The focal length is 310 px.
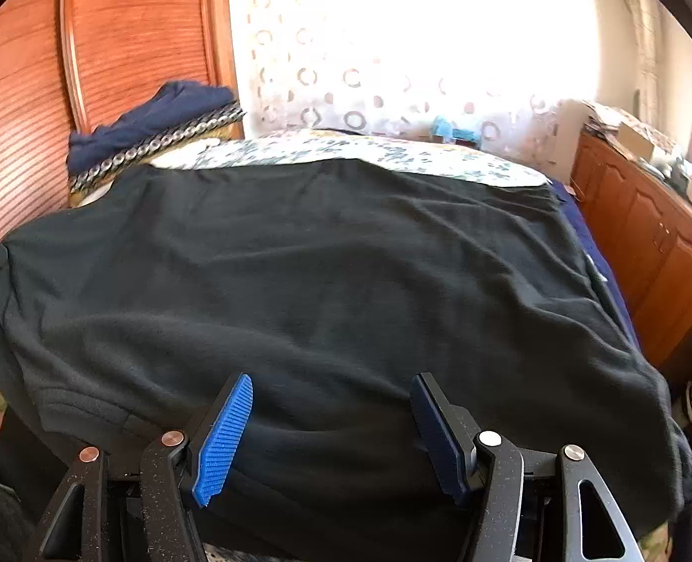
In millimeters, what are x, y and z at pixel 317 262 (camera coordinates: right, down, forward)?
(-19, -12, 202)

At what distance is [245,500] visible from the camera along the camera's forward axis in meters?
0.09

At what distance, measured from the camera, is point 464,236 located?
212 millimetres

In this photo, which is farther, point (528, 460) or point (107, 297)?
point (107, 297)

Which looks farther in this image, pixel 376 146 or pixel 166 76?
pixel 166 76

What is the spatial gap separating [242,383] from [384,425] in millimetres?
60

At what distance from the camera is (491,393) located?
0.13m

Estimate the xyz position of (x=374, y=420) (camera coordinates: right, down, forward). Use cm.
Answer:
(1.2, 5.8, 11.9)

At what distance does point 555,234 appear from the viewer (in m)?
0.21

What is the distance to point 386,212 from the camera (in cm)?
24.9

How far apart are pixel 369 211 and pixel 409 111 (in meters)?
1.94

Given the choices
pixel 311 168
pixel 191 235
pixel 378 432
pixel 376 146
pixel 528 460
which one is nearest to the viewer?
pixel 528 460

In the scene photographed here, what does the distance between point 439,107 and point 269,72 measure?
1257mm

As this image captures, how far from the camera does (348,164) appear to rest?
321 millimetres

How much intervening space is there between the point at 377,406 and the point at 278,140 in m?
0.45

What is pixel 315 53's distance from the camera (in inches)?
66.75

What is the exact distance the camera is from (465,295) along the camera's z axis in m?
0.17

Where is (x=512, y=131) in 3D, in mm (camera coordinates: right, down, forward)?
(1097, -995, 1627)

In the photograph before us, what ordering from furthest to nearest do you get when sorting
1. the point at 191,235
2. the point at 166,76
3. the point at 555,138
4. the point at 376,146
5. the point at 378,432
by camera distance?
the point at 555,138
the point at 166,76
the point at 376,146
the point at 191,235
the point at 378,432

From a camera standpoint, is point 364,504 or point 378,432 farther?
point 378,432

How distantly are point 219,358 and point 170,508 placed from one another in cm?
9.8

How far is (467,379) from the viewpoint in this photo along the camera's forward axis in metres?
0.13

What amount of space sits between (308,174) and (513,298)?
243 millimetres
